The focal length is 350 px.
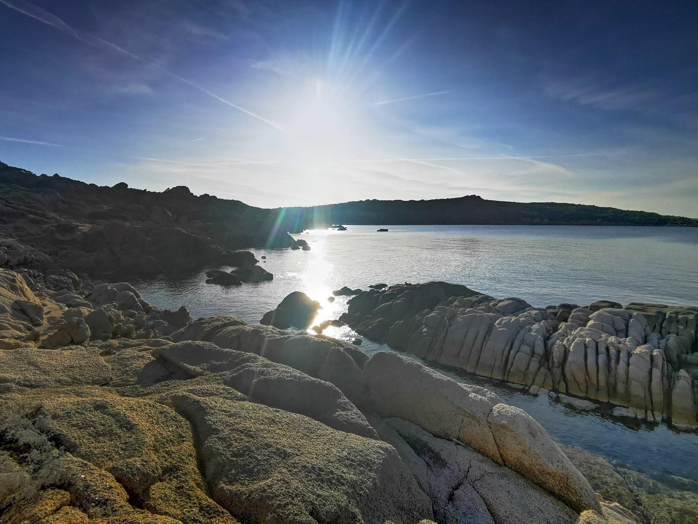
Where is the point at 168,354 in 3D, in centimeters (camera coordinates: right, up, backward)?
(-408, -209, -793)

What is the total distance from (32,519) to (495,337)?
17115 mm

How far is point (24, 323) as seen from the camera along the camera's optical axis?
11.9m

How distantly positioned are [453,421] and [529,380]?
1032 cm

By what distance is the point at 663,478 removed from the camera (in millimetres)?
9664

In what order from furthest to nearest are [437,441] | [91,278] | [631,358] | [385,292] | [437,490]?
[91,278]
[385,292]
[631,358]
[437,441]
[437,490]

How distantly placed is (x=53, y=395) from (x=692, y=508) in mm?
14050

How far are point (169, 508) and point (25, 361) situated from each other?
5718 millimetres

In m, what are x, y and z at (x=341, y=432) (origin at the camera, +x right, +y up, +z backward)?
(-0.12, -2.76, -5.69)

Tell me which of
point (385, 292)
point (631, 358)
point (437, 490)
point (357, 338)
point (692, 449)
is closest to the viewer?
point (437, 490)

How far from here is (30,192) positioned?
2435 inches

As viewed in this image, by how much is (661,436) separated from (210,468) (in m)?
14.4

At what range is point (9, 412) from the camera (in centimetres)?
469

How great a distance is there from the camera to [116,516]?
326cm

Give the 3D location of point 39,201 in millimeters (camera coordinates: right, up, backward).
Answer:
(-51192, 10079, -58125)

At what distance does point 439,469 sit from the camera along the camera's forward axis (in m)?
6.10

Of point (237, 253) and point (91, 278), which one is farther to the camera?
point (237, 253)

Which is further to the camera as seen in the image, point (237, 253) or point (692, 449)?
point (237, 253)

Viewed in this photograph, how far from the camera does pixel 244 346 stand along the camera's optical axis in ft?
32.8

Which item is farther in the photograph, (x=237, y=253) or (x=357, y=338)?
(x=237, y=253)

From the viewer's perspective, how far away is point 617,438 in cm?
1154

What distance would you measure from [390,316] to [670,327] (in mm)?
14003

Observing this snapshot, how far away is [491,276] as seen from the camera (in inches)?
1656
